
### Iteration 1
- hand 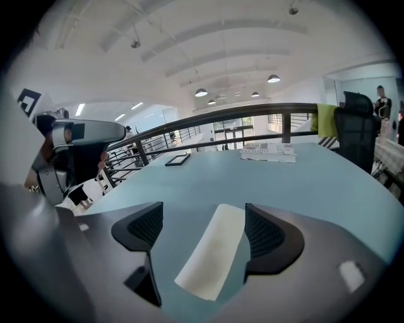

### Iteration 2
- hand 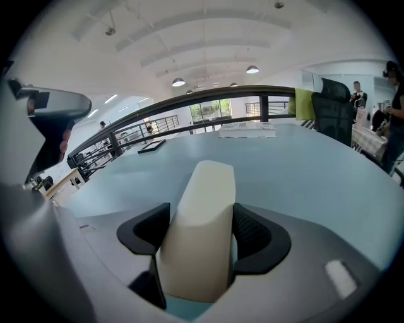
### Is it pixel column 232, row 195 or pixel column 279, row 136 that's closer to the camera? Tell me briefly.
Closer: pixel column 232, row 195

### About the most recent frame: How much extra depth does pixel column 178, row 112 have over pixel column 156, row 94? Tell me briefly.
Roughly 6 ft farther from the camera.

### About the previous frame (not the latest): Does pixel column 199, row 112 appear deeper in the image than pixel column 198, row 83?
yes

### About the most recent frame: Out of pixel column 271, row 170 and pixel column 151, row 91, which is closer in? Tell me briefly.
Pixel column 271, row 170 is nearer.

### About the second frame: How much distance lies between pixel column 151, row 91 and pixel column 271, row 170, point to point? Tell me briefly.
Somewhere around 17 ft.

